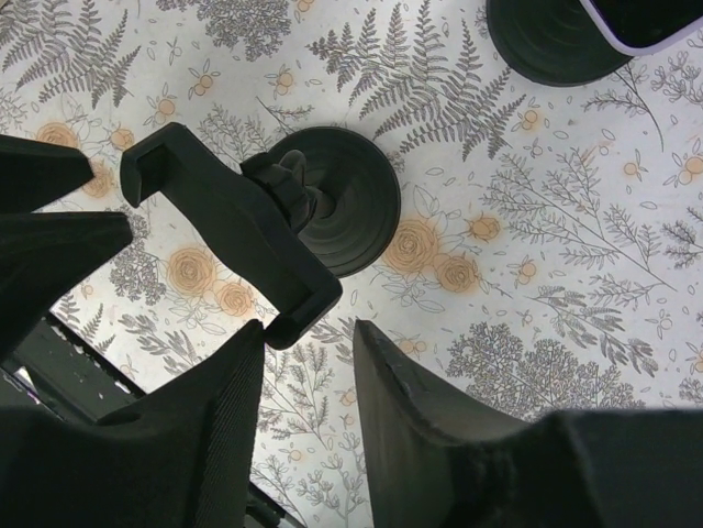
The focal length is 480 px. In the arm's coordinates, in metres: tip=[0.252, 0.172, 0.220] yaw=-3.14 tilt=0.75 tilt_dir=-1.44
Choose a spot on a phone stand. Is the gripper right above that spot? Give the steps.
Phone stand: pixel (555, 48)
Going straight down, the gripper lands at: (309, 327)
Error right in the picture ≈ 0.139 m
Error up in the picture ≈ 0.143 m
Picture right, in the arm's axes = (cos(yaw), sin(yaw)) = (cos(-3.14), sin(-3.14)) = (-1.000, -0.002)
Picture up, in the arm's axes = (-sin(yaw), cos(yaw)) = (0.002, -1.000)
Move = error right × picture right + error up × picture up = 0.139 × (-1.000, -0.002) + 0.143 × (0.002, -1.000) = (-0.139, -0.143) m
Target = tip + move = (0.252, 0.172) + (-0.139, -0.143) = (0.113, 0.029) m
Length of the move = √((-0.139)² + (-0.143)²) = 0.199 m
Lined up (within 0.02 m)? 0.199 ≥ 0.02, so no
